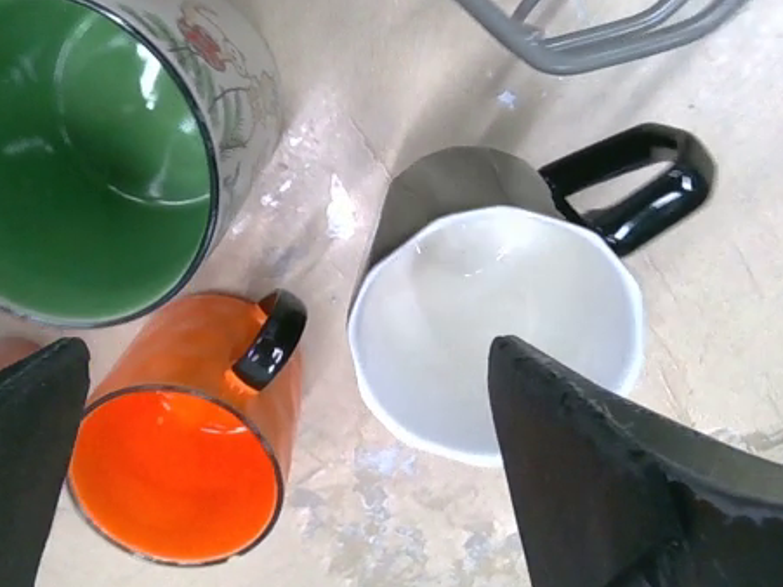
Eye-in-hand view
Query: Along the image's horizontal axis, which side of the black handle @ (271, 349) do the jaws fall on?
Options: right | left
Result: right
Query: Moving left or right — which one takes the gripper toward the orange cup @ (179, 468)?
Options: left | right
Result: left
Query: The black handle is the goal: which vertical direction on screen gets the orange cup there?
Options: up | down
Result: up
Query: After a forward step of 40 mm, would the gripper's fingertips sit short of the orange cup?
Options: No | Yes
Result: Yes
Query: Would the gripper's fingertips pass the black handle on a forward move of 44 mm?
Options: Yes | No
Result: No
